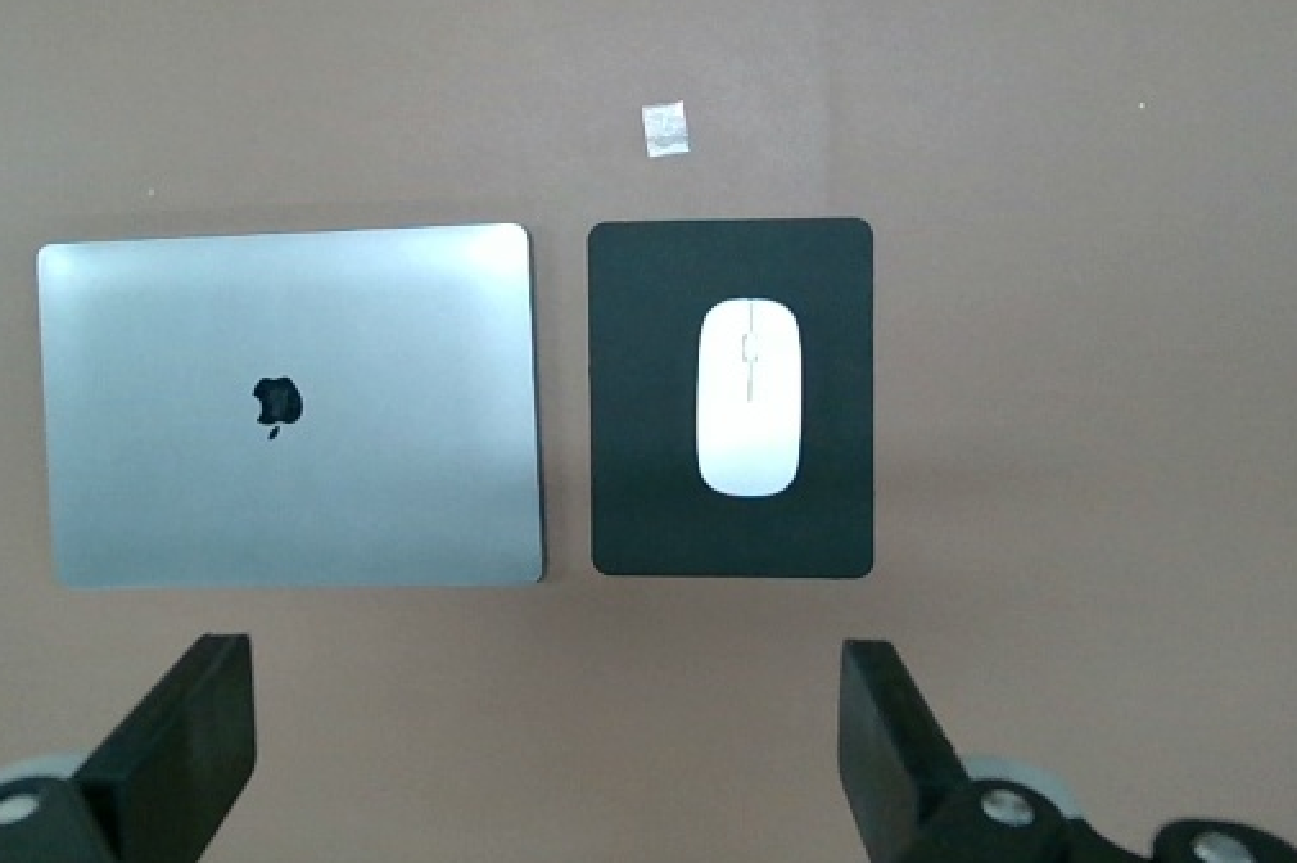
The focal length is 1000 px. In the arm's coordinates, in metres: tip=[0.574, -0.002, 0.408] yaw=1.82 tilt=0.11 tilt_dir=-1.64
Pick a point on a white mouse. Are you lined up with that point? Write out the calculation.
White mouse: at (748, 389)
Going straight down, the gripper lands at: (669, 353)
Error right in the image ~ 0.044 m
Error up in the image ~ -0.021 m
Image right, in the arm's axes = (cos(yaw), sin(yaw)) = (cos(1.82), sin(1.82)) = (-0.247, 0.969)
Image up, in the arm's axes = (-sin(yaw), cos(yaw)) = (-0.969, -0.247)
Move = error right * image right + error up * image up = 0.044 * (-0.247, 0.969) + (-0.021) * (-0.969, -0.247) = (0.009, 0.048) m
New position = tip + move = (0.574, -0.002) + (0.009, 0.048) = (0.583, 0.046) m
Distance to move = sqrt(0.009**2 + 0.048**2) = 0.049 m
Lined up (within 0.02 m)? 0.049 >= 0.02, so no
